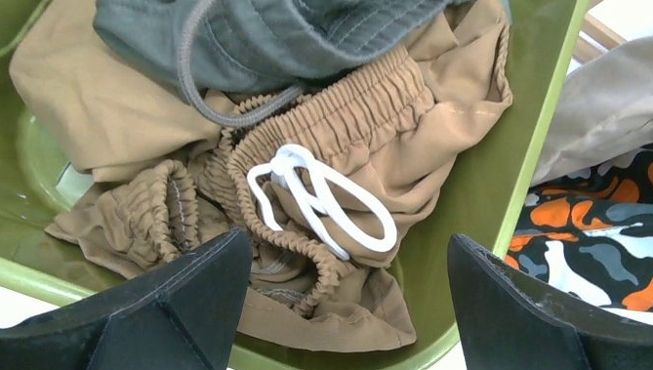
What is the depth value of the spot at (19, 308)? ~11.2 in
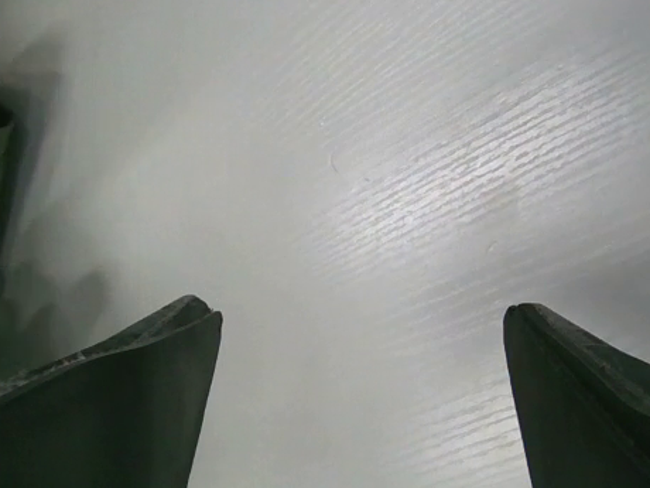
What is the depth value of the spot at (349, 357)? ~10.2 in
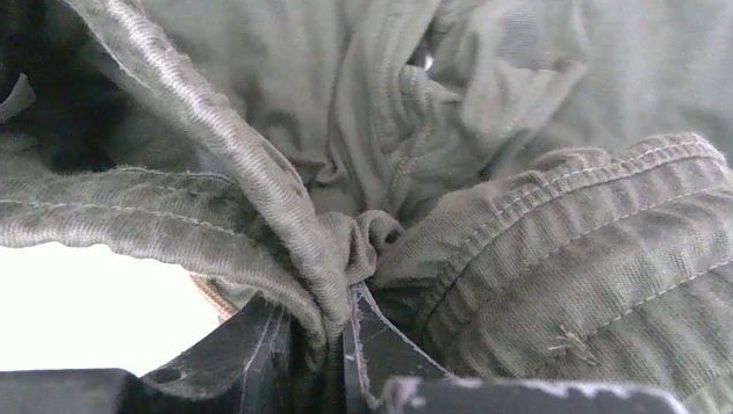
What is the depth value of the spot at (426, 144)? ~9.5 in
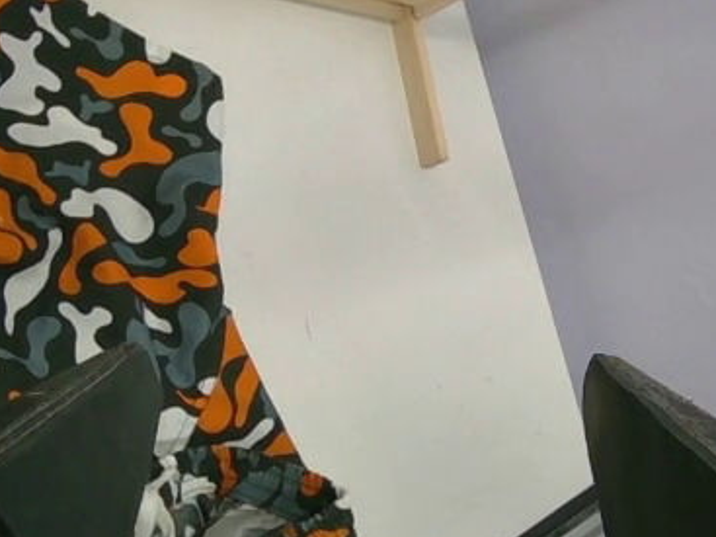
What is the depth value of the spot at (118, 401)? ~5.2 in
